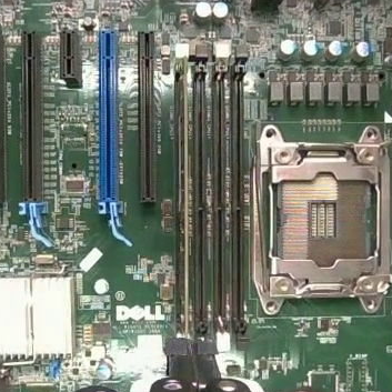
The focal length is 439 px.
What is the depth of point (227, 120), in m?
0.24
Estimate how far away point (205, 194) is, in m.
0.24
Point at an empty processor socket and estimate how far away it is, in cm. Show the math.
Location: (324, 219)
Edges: (320, 143), (322, 298)
Size in the image = √((322 − 320)² + (298 − 143)²) = 155 px
Real size ≈ 8.4 cm
Distance = focal length × real size ÷ size in the image = 439 × 8.4 ÷ 155 = 23.8 cm
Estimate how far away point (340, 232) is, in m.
0.24
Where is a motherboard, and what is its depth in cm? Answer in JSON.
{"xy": [93, 270], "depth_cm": 23.8}
